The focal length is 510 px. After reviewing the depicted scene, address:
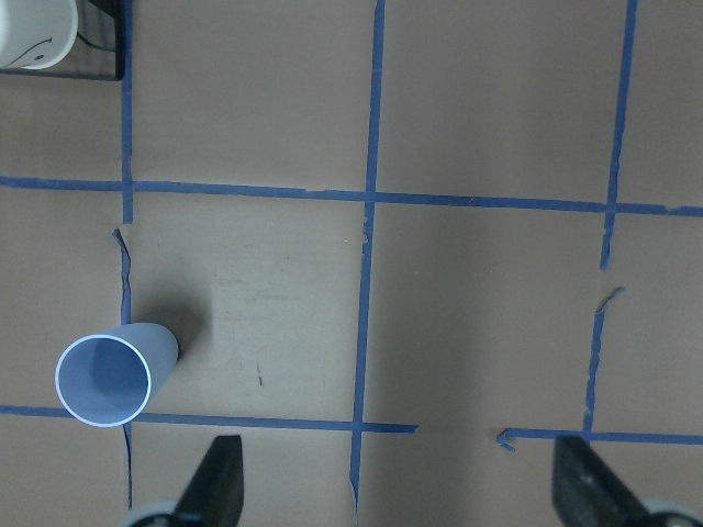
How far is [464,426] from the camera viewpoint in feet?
1.75

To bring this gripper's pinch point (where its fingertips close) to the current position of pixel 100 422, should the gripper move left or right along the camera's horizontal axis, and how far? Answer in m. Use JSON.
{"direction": "left", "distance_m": 0.225}

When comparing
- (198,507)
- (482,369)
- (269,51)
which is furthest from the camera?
(482,369)

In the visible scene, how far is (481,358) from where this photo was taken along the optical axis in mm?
525

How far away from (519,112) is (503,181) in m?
0.07

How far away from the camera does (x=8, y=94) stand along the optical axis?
1.622 feet

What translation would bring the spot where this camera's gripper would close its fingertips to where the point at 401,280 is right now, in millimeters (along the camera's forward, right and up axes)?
(356, 35, 42)

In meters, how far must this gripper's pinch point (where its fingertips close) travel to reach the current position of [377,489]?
0.42

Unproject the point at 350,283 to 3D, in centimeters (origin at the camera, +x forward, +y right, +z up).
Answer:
(51.7, -0.4, -1.9)

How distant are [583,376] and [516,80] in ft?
1.00

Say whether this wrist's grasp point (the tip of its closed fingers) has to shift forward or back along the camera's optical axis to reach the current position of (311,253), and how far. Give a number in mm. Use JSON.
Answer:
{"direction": "forward", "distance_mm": 353}

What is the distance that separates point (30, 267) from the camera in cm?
51.5

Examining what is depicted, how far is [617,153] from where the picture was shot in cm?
50.2

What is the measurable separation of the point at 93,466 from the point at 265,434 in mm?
186

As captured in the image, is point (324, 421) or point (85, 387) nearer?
point (85, 387)

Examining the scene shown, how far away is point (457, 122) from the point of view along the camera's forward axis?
0.50m

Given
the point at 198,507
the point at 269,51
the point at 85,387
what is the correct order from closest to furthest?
the point at 198,507, the point at 85,387, the point at 269,51

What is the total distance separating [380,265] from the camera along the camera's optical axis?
514 millimetres

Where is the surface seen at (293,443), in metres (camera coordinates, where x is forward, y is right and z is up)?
(0.535, -0.064, -0.187)

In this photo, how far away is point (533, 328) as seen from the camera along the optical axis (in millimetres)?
521

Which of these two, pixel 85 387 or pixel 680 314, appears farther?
pixel 680 314

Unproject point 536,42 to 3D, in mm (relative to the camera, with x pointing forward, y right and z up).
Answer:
(490, 175, 215)

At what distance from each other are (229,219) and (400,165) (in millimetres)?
179

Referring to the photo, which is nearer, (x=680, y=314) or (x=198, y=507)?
(x=198, y=507)

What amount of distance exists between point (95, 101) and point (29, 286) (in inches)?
7.80

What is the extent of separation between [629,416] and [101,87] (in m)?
0.63

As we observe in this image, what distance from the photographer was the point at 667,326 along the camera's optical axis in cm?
52.1
